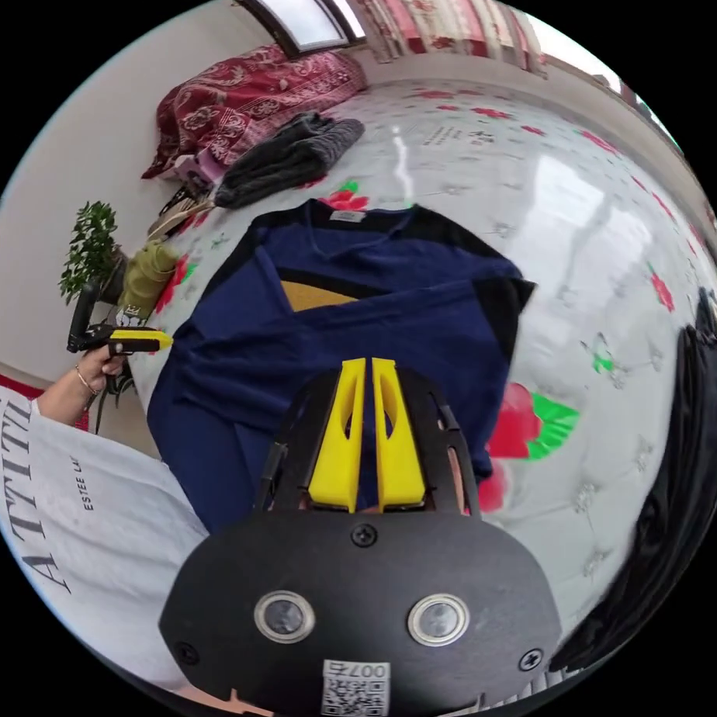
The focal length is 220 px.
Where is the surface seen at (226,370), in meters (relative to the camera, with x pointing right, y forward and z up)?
(-0.230, 0.338, -0.019)

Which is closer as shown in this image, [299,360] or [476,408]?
[476,408]

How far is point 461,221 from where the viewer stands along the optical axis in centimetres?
31.6

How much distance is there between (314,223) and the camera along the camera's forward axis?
411mm

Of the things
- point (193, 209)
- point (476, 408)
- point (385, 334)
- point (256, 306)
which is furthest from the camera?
point (193, 209)

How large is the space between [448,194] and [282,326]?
0.41 metres

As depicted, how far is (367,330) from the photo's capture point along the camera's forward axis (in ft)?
0.96

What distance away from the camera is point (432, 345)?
260mm

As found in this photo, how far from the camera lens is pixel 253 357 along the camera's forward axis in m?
0.34

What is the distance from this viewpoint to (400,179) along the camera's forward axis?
15.53 inches

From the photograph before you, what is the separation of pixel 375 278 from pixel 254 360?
0.23m

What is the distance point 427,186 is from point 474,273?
0.26m

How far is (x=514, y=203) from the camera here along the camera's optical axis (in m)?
0.30

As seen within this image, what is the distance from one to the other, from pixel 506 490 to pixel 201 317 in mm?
632

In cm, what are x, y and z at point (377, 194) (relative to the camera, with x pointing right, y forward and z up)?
(4.2, 39.6, 35.4)

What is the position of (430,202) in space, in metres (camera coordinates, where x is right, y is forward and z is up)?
(0.138, 0.349, 0.301)

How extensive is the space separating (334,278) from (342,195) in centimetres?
25.8

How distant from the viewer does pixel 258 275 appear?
397 mm

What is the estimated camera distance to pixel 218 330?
390 mm

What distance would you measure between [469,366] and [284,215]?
19.82 inches

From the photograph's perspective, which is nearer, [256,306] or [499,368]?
[499,368]

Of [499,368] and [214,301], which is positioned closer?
[499,368]

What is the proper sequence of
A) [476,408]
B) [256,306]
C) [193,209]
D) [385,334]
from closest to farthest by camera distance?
[476,408], [385,334], [256,306], [193,209]
